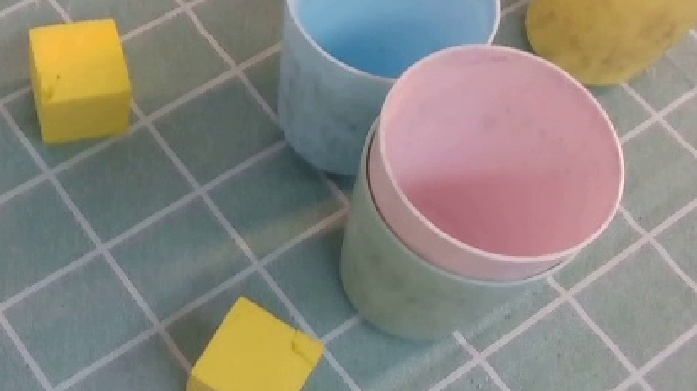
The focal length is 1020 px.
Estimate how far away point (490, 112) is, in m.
0.353
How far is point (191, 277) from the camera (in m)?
0.403
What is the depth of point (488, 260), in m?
0.305
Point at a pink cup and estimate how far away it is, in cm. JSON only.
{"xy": [498, 166], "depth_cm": 36.9}
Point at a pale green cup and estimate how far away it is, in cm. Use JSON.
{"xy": [419, 294], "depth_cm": 34.2}
